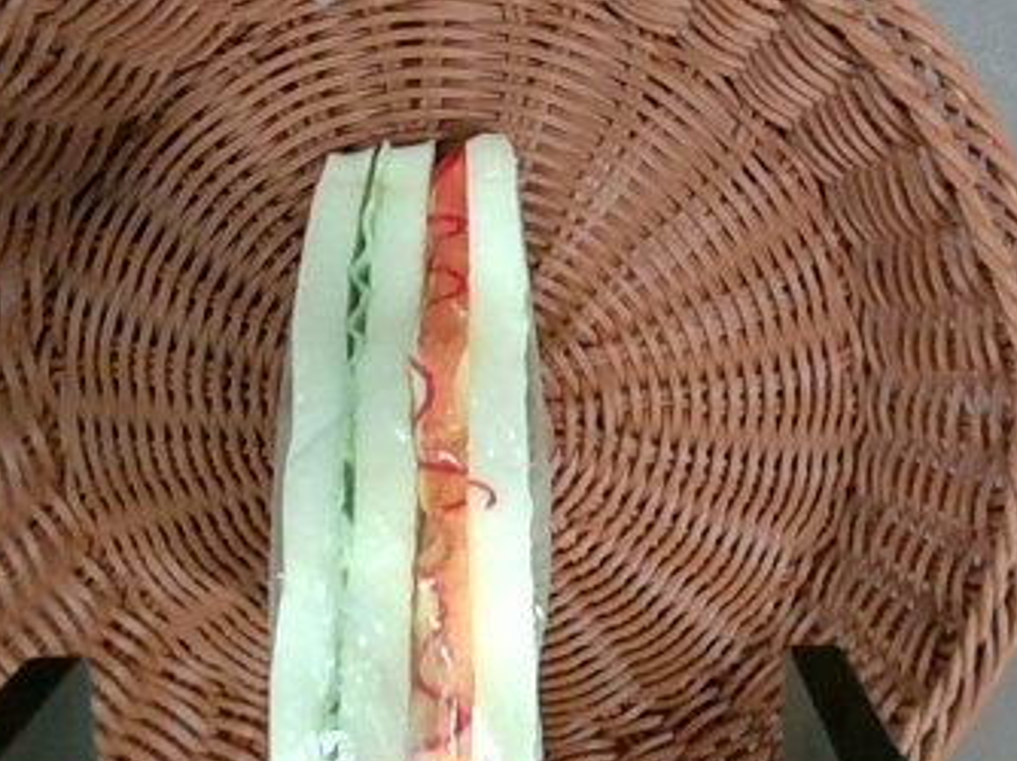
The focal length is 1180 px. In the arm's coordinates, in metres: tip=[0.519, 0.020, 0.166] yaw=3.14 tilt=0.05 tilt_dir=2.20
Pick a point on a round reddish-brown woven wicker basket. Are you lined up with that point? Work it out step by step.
Round reddish-brown woven wicker basket: at (698, 330)
Spot straight below the gripper: (524, 456)
Gap right in the image ≈ 0.044 m
Gap up in the image ≈ 0.009 m
Image right, in the arm's axes = (cos(yaw), sin(yaw)) = (cos(3.14), sin(3.14)) = (-1.000, 0.002)
Image up, in the arm's axes = (-sin(yaw), cos(yaw)) = (-0.002, -1.000)
Move = gap right × image right + gap up × image up = 0.044 × (-1.000, 0.002) + 0.009 × (-0.002, -1.000) = (-0.044, -0.009) m
Target = tip + move = (0.519, 0.020) + (-0.044, -0.009) = (0.475, 0.011) m
Length of the move = √((-0.044)² + (-0.009)²) = 0.045 m
Lined up (within 0.02 m)? 0.045 ≥ 0.02, so no
